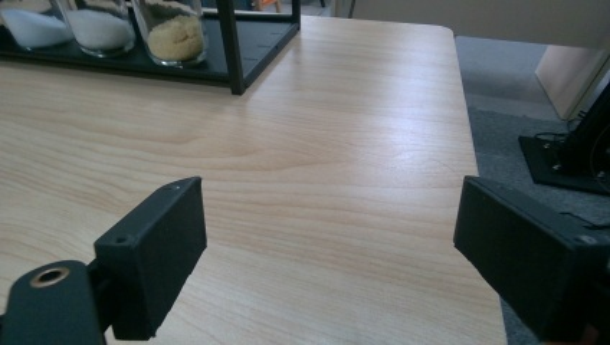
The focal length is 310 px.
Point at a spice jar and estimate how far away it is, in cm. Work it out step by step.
Position in the image: (170, 19)
Opposite edges: (141, 33), (205, 33)
Size in the image = 205 − 141 = 64 px
True size ≈ 5.7 cm
Depth = focal length × true size / size in the image = 310 × 5.7 / 64 = 27.6 cm
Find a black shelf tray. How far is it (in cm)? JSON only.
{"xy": [248, 36], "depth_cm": 37.8}
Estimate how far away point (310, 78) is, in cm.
31.5
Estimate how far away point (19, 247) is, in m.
0.164
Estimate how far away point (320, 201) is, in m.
0.187
